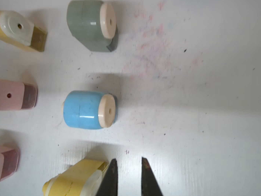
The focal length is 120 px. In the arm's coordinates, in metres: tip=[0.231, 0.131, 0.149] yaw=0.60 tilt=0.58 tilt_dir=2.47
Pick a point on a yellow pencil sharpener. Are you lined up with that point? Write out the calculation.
Yellow pencil sharpener: pixel (73, 184)
Spot straight below the gripper: (142, 133)
Error right in the picture ≈ -0.094 m
Error up in the picture ≈ -0.059 m
Picture right, in the arm's axes = (cos(yaw), sin(yaw)) = (cos(0.60), sin(0.60)) = (0.825, 0.565)
Picture up, in the arm's axes = (-sin(yaw), cos(yaw)) = (-0.565, 0.825)
Move = error right * picture right + error up * picture up = -0.094 * (0.825, 0.565) + (-0.059) * (-0.565, 0.825) = (-0.044, -0.102) m
New position = tip + move = (0.231, 0.131) + (-0.044, -0.102) = (0.187, 0.029) m
Length of the move = sqrt((-0.044)^2 + (-0.102)^2) = 0.111 m
Lined up (within 0.02 m)? 0.111 >= 0.02, so no
